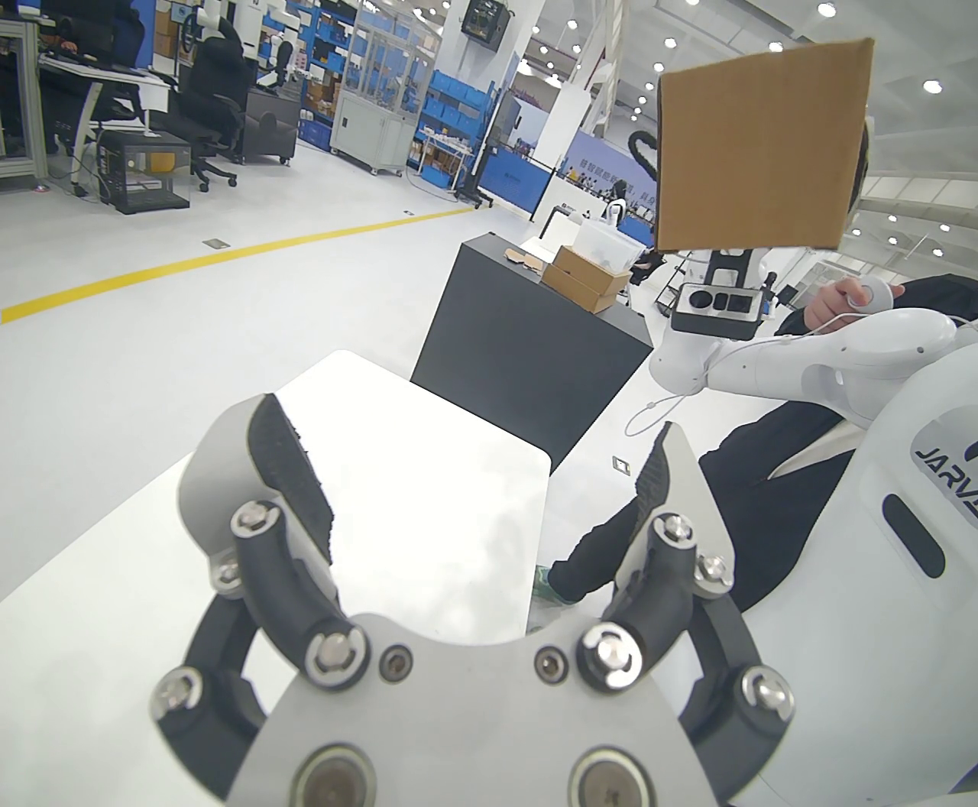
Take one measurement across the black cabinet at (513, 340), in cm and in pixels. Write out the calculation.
True size ≈ 71.4 cm
Opposite edges: (442, 294), (609, 403)
Apparent size = √((609 − 442)² + (403 − 294)²) = 199 px
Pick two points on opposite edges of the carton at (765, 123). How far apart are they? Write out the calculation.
True size ≈ 7.8 cm
Opposite edges: (764, 53), (767, 246)
Apparent size = √((767 − 764)² + (246 − 53)²) = 193 px
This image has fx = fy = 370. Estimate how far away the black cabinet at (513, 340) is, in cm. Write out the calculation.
Depth = focal length × true size ÷ apparent size = 370 × 71.4 ÷ 199 = 132.8 cm
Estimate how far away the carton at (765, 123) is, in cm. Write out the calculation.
Depth = focal length × true size ÷ apparent size = 370 × 7.8 ÷ 193 = 15.0 cm
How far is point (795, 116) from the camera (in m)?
0.133
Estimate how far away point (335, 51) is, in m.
5.054
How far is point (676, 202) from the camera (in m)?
0.176
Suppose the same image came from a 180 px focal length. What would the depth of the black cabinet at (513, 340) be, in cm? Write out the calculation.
Depth = focal length × true size ÷ apparent size = 180 × 71.4 ÷ 199 = 64.6 cm
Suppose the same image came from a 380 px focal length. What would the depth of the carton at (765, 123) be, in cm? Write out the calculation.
Depth = focal length × true size ÷ apparent size = 380 × 7.8 ÷ 193 = 15.4 cm
